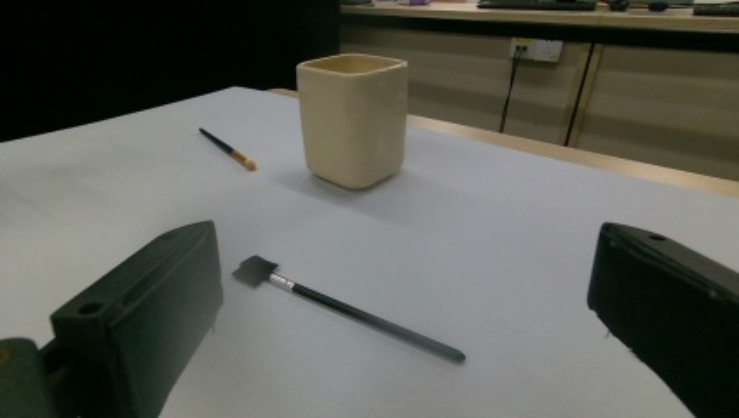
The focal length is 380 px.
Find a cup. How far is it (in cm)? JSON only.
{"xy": [352, 84], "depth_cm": 30.7}
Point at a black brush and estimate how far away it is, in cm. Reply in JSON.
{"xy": [255, 272], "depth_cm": 26.5}
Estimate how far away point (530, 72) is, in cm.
139.7
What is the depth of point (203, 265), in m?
0.08
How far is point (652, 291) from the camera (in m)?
0.07
